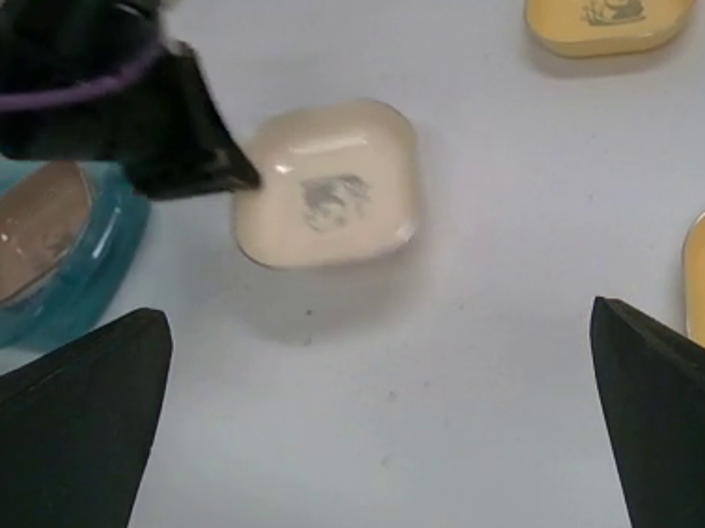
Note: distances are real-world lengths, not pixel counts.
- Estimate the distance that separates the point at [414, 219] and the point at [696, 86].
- 25.1 centimeters
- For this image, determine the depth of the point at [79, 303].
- 67.5 centimeters
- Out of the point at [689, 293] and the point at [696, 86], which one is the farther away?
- the point at [696, 86]
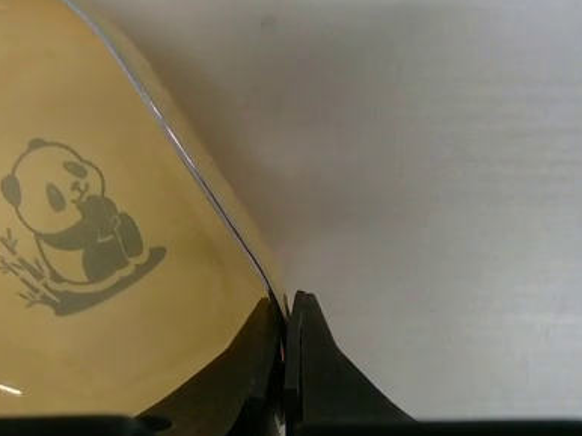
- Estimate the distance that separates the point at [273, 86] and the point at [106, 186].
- 5.5 centimeters
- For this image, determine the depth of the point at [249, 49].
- 15.9 centimeters
